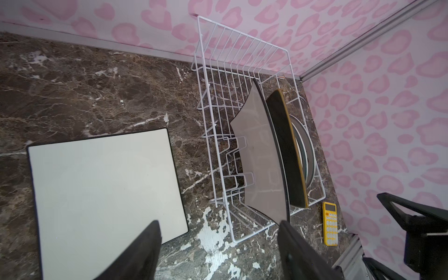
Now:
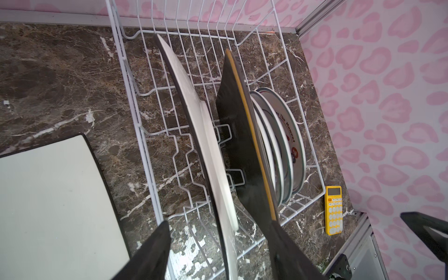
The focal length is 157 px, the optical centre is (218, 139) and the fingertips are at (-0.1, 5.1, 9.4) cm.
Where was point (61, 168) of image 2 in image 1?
[150, 148]
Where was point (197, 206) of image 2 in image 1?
[232, 194]
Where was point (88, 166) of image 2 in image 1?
[166, 151]
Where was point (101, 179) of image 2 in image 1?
[172, 161]
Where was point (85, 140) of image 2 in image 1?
[166, 132]
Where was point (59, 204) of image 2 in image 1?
[146, 173]
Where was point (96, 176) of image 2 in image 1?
[170, 158]
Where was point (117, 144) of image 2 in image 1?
[180, 140]
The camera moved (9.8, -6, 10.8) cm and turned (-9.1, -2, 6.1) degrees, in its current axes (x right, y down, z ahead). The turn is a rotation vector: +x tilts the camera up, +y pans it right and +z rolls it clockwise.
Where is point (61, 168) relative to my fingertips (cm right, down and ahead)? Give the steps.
In image 1: (150, 148)
Lens distortion: small
Corrected for the turn = (150, 148) rotated by (9.1, 2, -6.1) degrees = (156, 130)
Disparity in x = 156 - 61 = 95 px
Pixels from centre = 156 - 218 = -62 px
Depth = (focal length × move right - pixels from centre × move ahead) / disparity = (157 × 9.8 - (-62) × 10.8) / 95 = (1538.6 - (-669.6)) / 95 = 2208.2 / 95 = 23.2 cm
Right of the camera ≈ -23.2 cm
Down from the camera ≈ 3.9 cm
From the fingertips = (right, down, depth) - fingertips = (-23.2, 3.9, 23.2) - (-0.1, 5.1, 9.4) = (-23.1, -1.2, 13.8) cm
Is that point where the fingertips would close? no
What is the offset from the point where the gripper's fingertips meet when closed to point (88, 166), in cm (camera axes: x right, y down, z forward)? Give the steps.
In image 1: (166, 151)
Lens distortion: small
Corrected for the turn = (166, 151) rotated by (9.1, 2, -6.1) degrees = (172, 131)
Disparity in x = 172 - 88 = 84 px
Pixels from centre = 172 - 218 = -46 px
Depth = (focal length × move right - pixels from centre × move ahead) / disparity = (157 × 9.8 - (-46) × 10.8) / 84 = (1538.6 - (-496.8)) / 84 = 2035.4 / 84 = 24.2 cm
Right of the camera ≈ -19.9 cm
Down from the camera ≈ 3.9 cm
From the fingertips = (right, down, depth) - fingertips = (-19.9, 3.9, 24.2) - (-0.1, 5.1, 9.4) = (-19.8, -1.2, 14.8) cm
Is that point where the fingertips would close? no
